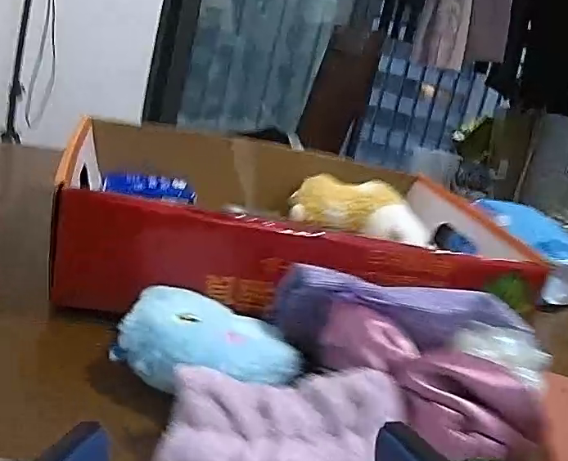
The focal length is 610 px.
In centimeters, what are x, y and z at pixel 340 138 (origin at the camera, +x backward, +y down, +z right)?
(-168.3, -25.6, 15.8)

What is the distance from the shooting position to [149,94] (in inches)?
74.67

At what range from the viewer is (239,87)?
208.0 centimetres

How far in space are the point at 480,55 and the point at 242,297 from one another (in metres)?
3.122

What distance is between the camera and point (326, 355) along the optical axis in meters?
0.290

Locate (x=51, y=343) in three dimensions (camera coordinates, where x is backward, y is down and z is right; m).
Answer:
(-0.296, 0.057, -0.120)

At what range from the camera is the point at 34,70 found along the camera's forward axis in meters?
1.711

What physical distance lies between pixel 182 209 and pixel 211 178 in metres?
0.230

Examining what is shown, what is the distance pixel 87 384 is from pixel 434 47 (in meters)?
3.165

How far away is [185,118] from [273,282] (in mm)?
1801

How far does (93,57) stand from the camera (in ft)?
5.761

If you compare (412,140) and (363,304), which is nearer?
(363,304)

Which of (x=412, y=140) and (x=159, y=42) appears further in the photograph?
(x=412, y=140)

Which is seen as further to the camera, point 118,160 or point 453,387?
point 118,160

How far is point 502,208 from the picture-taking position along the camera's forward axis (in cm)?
58.1

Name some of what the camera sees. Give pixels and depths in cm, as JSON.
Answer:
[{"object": "lilac fluffy cloth", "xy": [281, 441], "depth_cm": 22.2}, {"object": "blue plush", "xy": [207, 347], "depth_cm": 26.8}, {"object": "yellow plush", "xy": [354, 204], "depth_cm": 52.4}, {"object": "red cardboard box", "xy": [166, 253], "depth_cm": 32.5}]

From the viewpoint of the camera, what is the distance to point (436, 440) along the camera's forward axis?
0.233 meters

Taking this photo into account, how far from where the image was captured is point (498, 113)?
381.9 centimetres
